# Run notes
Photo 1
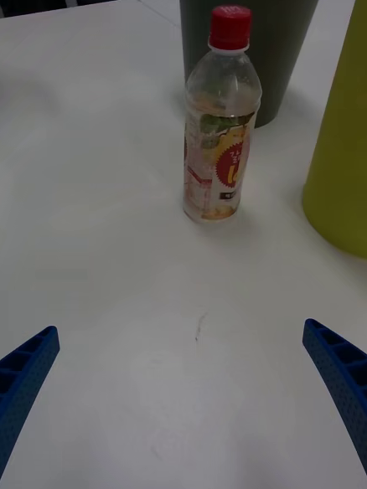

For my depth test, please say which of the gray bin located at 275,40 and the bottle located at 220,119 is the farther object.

The gray bin.

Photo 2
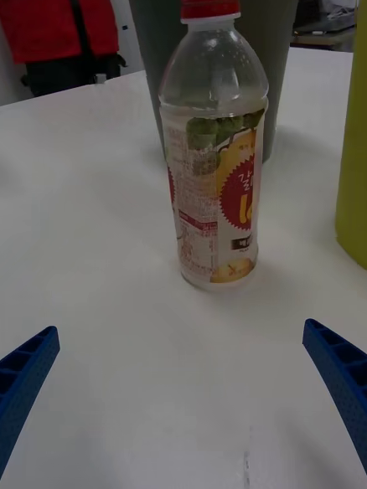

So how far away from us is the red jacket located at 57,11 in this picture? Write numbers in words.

Forty-two inches.

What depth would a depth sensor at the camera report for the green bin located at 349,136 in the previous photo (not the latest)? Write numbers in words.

Twelve inches.

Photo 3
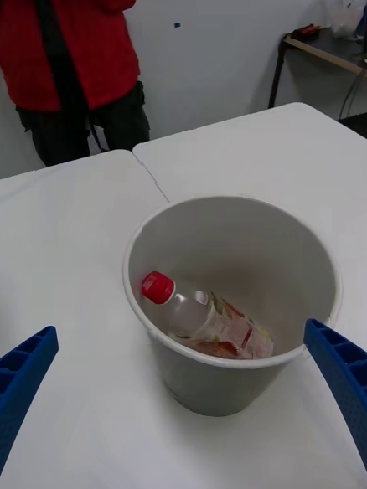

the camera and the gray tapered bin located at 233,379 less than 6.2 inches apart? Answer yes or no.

No.

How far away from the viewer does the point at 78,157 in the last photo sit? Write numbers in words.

Forty-eight inches.

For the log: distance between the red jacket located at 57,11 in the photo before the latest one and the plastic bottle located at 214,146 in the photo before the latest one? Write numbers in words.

Forty-eight inches.

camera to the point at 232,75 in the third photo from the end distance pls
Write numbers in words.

Ten inches.

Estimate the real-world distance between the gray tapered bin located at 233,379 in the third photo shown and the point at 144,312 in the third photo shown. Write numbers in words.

Five inches.

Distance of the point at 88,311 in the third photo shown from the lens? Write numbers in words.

Twenty-one inches.

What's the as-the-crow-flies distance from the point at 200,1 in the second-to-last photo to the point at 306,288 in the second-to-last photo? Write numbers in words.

Eight inches.

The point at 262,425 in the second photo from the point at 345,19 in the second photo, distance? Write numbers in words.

Ninety-six inches.

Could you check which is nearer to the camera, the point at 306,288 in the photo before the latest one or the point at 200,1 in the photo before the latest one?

The point at 200,1 in the photo before the latest one.

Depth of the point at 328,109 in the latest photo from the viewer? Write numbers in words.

Ninety-five inches.

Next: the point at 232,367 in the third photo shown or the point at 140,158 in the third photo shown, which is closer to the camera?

The point at 232,367 in the third photo shown.

